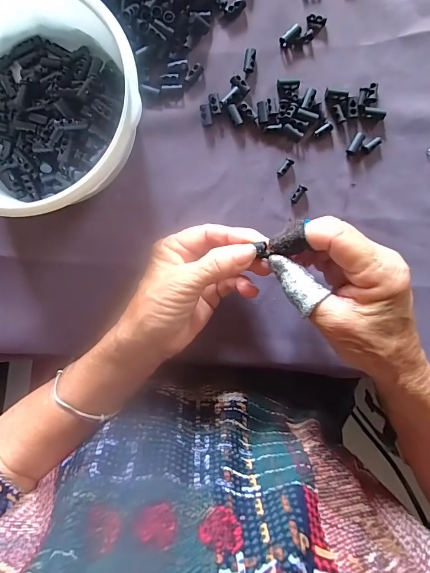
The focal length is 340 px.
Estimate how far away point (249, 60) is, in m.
0.290
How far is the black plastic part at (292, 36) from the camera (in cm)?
29.1
